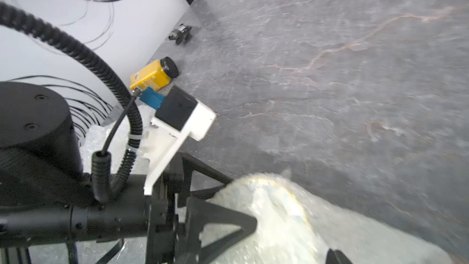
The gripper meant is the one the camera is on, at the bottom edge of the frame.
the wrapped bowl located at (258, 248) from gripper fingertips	10.2 centimetres
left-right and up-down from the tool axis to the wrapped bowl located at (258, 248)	left 0.4 centimetres, then down 7.7 centimetres
